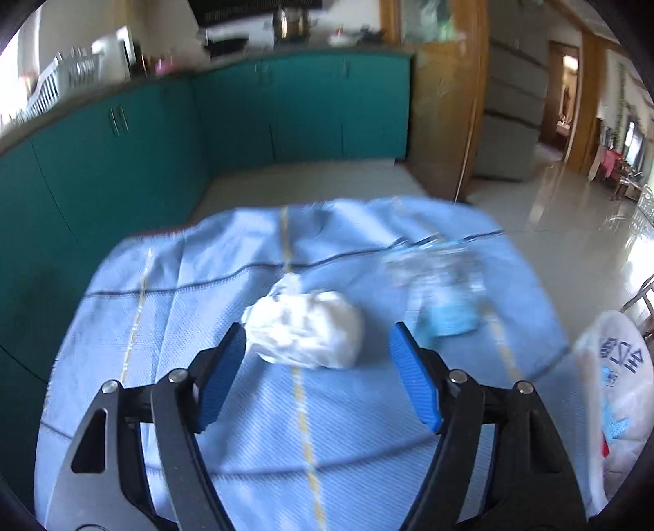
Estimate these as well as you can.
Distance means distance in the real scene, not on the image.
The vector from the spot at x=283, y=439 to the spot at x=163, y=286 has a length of 7 inches.
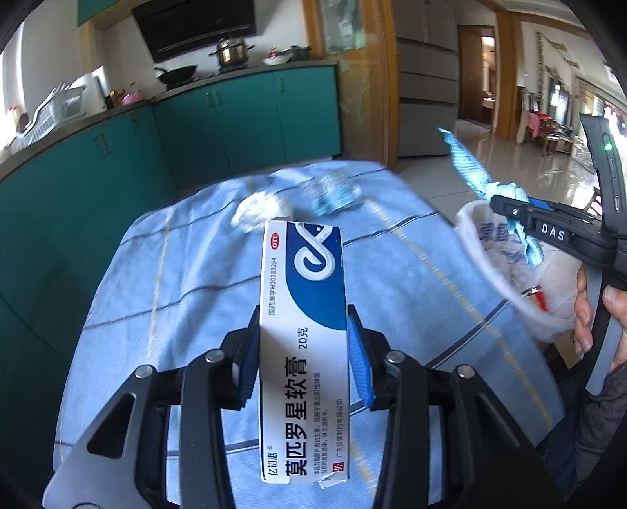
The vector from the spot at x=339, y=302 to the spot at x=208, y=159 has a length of 67 inches.
